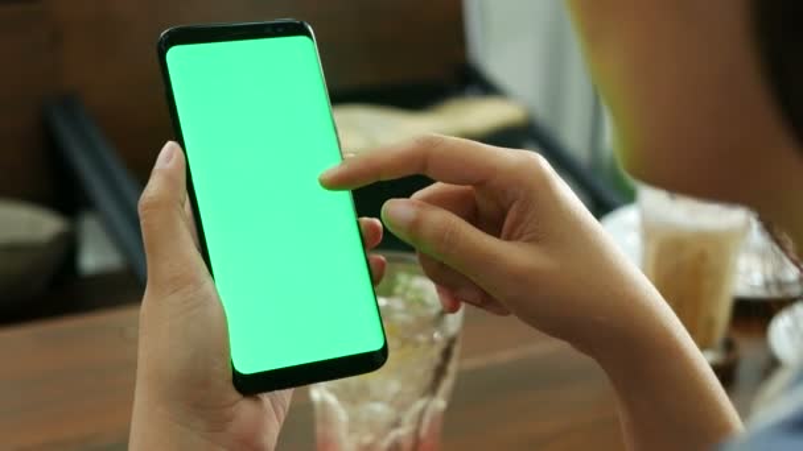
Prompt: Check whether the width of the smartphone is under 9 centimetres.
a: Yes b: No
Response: a

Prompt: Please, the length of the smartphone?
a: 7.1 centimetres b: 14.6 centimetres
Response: b

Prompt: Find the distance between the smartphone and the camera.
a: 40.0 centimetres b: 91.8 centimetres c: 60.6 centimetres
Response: c

